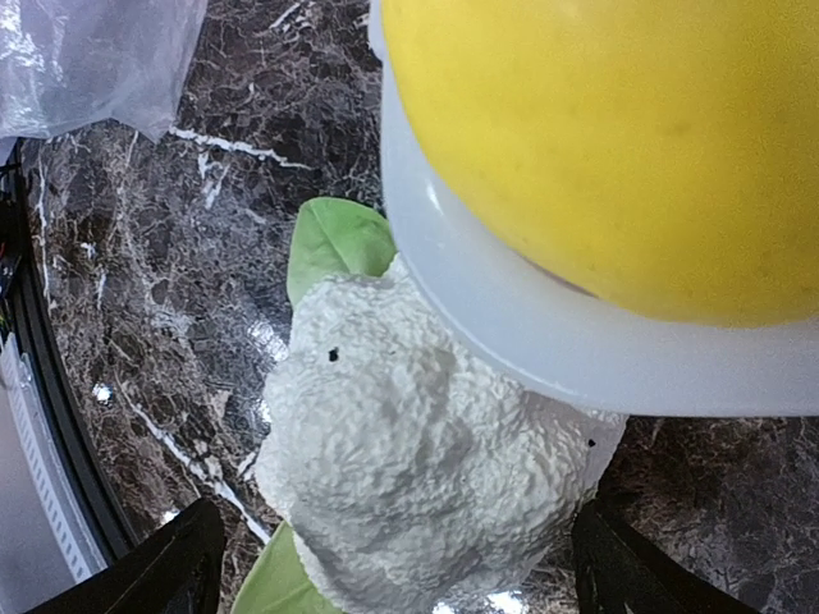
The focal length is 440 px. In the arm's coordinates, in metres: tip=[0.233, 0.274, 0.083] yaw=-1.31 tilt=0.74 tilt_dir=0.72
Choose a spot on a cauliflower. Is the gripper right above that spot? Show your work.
Cauliflower: pixel (422, 473)
Spot straight below the gripper: (398, 529)
Offset right in the image ≈ 0.007 m
Offset up in the image ≈ 0.016 m
Image right, in the arm's axes = (cos(yaw), sin(yaw)) = (cos(-1.31), sin(-1.31)) = (0.258, -0.966)
Image up, in the arm's axes = (-sin(yaw), cos(yaw)) = (0.966, 0.258)
Move = offset right * image right + offset up * image up = 0.007 * (0.258, -0.966) + 0.016 * (0.966, 0.258) = (0.017, -0.003) m
Goal = tip + move = (0.233, 0.274) + (0.017, -0.003) = (0.250, 0.271) m
Length of the move = sqrt(0.017^2 + (-0.003)^2) = 0.017 m
Lined up (within 0.02 m)? 0.017 < 0.02, so yes
